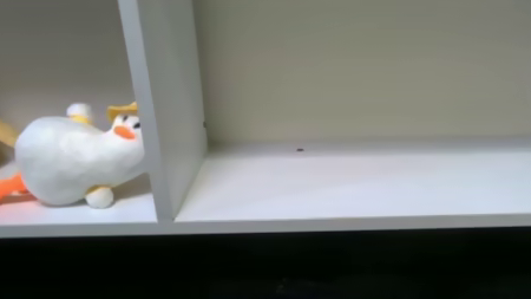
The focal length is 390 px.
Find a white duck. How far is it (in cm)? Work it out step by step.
Pixel: (77, 160)
Endpoints: (50, 118), (52, 205)
Span in the image = sqrt((52 - 50)**2 + (205 - 118)**2) = 87 px
True span ~ 7.5 cm
Distance from the camera = focal length * true span / span in the image = 390 * 7.5 / 87 = 33.6 cm
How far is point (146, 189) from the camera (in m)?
0.362
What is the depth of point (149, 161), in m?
0.295
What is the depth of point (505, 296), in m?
0.343
